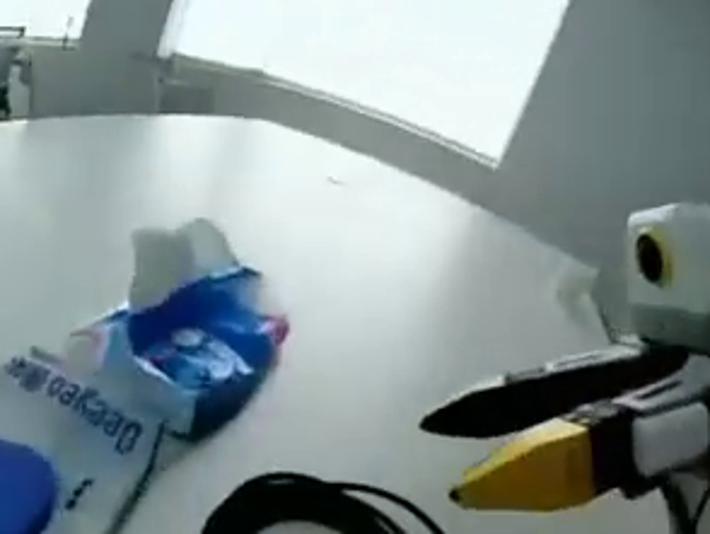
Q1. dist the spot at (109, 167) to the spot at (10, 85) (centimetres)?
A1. 131.1

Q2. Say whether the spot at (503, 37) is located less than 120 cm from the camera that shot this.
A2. No

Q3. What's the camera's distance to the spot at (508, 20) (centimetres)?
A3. 189.9

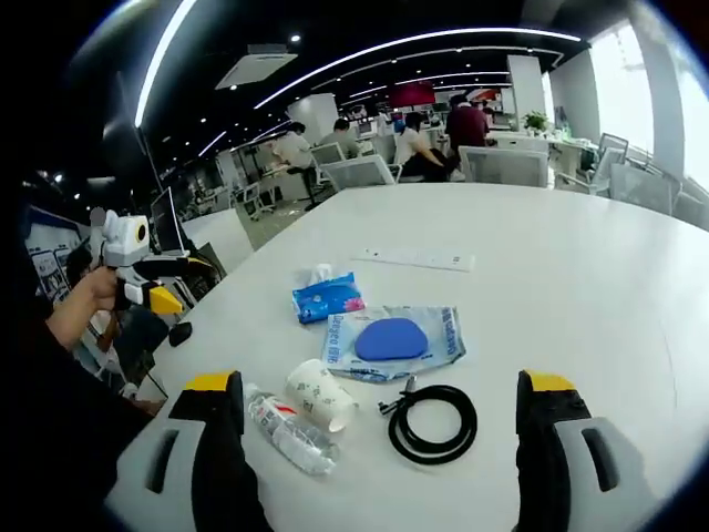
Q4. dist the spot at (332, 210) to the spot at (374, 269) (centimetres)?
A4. 55.1

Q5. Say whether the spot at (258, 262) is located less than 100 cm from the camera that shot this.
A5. Yes

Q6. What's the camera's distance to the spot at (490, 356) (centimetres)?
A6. 30.5

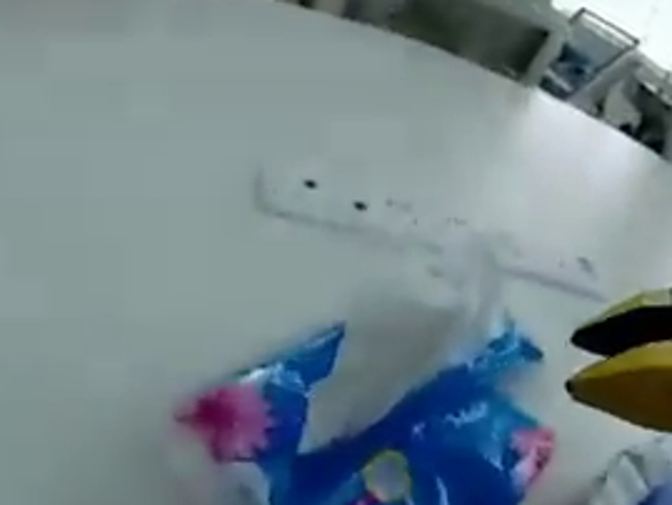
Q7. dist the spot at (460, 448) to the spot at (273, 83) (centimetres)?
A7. 36.6

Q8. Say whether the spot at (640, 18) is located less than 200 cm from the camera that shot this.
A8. No

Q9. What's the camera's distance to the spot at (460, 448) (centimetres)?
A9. 16.6

